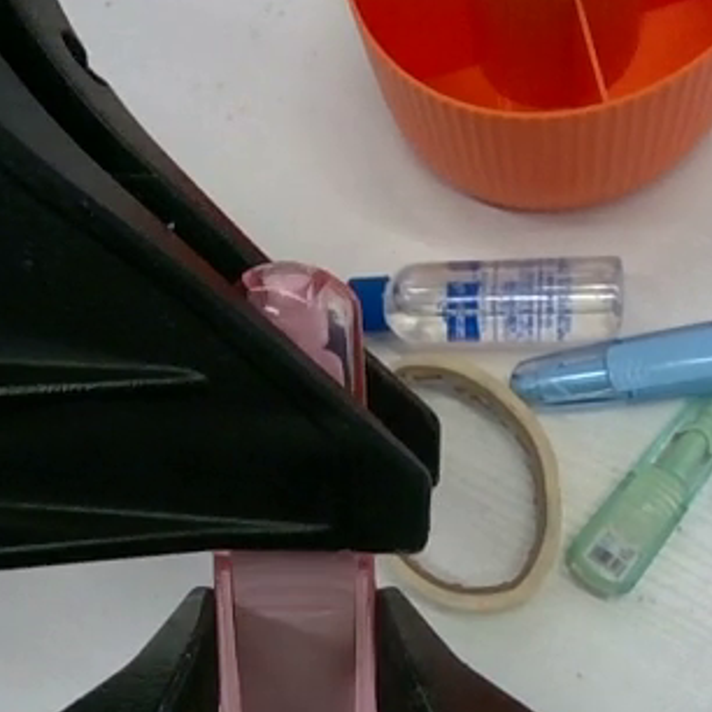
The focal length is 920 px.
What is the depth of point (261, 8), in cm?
44.0
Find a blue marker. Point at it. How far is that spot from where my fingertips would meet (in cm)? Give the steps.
Where the fingertips would meet: pixel (298, 592), depth ≈ 14.9 cm
Blue marker: pixel (694, 361), depth ≈ 34.0 cm
Ahead = object depth - fingertip depth = 34.0 - 14.9 = 19.1 cm
Right of the fingertips ≈ 14.6 cm
Down from the fingertips ≈ -6.3 cm
Straight-line distance = √(ahead² + right² + down²) = √(19.1² + 14.6² + (-6.3)²) = 24.9 cm
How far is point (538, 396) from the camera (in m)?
0.357
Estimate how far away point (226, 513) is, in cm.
12.4
